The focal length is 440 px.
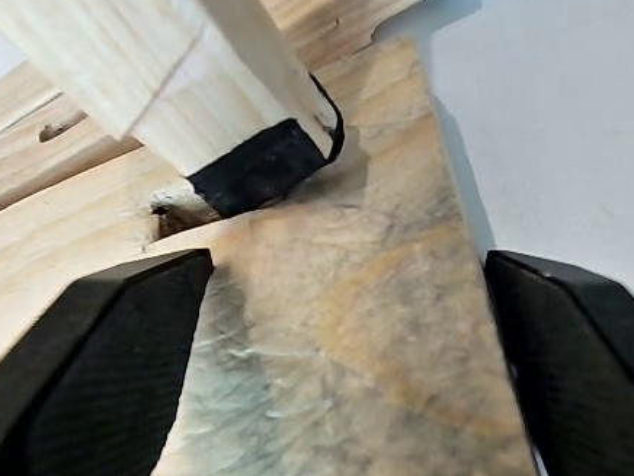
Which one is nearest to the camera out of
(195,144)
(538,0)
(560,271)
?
(560,271)

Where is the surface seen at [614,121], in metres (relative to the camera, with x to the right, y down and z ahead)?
(0.073, -0.029, 0.104)

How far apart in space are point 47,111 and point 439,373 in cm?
18.4

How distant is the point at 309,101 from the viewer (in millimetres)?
100

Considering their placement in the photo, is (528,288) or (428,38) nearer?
(528,288)

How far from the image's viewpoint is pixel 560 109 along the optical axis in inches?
4.35

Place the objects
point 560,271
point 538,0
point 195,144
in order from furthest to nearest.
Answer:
point 538,0 → point 195,144 → point 560,271

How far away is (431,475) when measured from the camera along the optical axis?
0.235 feet

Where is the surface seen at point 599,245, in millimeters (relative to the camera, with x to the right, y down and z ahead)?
(63, 2, 94)

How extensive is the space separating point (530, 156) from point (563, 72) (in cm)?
2.8

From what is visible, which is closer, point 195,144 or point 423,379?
point 423,379

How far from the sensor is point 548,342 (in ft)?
0.213

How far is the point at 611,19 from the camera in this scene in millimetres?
116

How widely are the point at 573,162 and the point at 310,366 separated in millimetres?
79

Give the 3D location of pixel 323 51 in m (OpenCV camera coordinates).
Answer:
(0.002, -0.059, 0.140)

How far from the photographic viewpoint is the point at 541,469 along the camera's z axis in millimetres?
68

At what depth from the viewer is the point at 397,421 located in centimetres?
7.6

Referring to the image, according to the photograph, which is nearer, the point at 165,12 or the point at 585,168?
the point at 165,12

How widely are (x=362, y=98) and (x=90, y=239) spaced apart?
0.279 ft

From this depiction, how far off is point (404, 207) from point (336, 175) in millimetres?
20

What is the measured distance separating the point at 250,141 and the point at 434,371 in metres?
0.062

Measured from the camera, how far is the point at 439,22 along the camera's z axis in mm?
140

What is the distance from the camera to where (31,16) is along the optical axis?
0.080m
